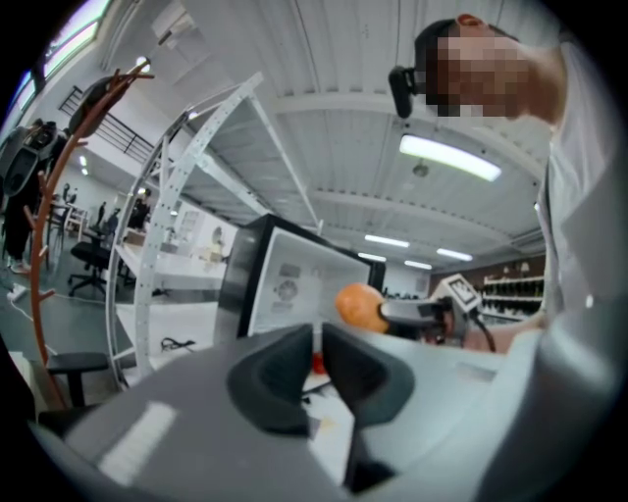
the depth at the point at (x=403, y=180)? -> About 204 cm
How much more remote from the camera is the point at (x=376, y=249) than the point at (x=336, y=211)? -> About 106 cm
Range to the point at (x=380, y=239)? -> About 398 cm
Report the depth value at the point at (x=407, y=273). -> About 487 cm
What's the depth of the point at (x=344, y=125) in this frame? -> About 141 cm
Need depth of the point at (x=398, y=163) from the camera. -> About 173 cm
